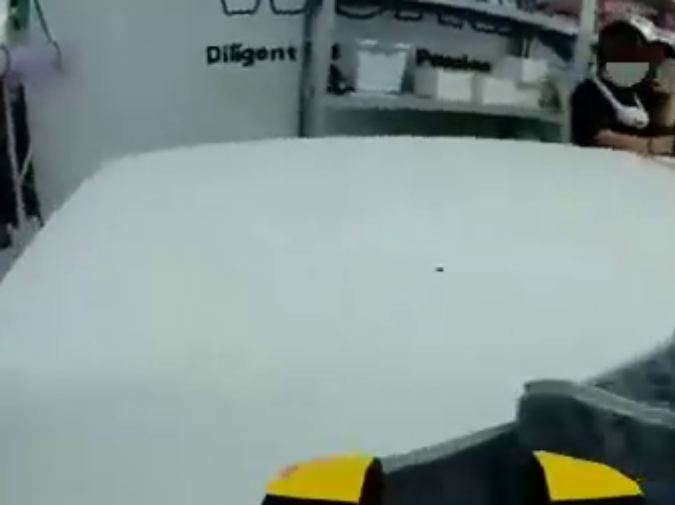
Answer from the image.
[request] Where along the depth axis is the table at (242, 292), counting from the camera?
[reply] 36 cm
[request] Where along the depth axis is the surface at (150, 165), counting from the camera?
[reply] 71 cm
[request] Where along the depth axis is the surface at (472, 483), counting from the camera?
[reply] 17 cm
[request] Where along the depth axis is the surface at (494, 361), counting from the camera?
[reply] 28 cm
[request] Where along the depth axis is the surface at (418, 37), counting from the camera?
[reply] 240 cm
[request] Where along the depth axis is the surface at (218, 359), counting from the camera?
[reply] 28 cm
